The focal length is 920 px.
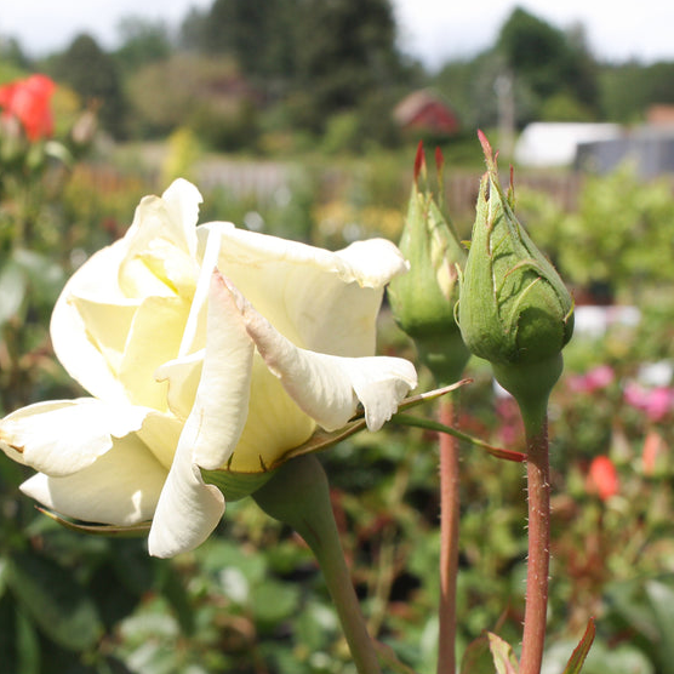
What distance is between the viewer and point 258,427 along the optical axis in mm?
249

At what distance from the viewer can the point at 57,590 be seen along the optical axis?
84cm

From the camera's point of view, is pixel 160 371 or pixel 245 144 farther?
pixel 245 144

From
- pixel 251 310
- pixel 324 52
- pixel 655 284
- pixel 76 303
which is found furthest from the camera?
pixel 324 52

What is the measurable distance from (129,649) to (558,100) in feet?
80.4

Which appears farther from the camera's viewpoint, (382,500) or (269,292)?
(382,500)

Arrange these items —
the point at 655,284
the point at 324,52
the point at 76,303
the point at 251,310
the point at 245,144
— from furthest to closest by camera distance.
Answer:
the point at 324,52
the point at 245,144
the point at 655,284
the point at 76,303
the point at 251,310

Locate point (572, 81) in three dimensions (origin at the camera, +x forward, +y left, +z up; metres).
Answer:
(28.11, -7.09, 7.67)

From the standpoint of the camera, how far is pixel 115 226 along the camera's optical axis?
43.5 inches

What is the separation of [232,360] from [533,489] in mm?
98

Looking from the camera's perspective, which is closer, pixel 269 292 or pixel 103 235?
pixel 269 292

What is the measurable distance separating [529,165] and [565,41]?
35.1 ft

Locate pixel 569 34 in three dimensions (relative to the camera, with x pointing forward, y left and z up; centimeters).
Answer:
(3124, -774, 1008)

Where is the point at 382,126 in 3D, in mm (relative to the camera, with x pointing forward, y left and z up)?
(21539, -1051, 4877)

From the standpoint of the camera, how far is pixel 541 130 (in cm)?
2027

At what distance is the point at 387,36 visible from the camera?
26.0 meters

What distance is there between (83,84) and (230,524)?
30.4 meters

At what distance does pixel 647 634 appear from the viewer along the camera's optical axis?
1117mm

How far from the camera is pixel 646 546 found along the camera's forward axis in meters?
1.52

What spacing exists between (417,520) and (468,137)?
16.4 m

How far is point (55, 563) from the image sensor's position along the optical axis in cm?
85

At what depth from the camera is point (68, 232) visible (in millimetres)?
1270

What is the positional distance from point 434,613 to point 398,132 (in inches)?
822
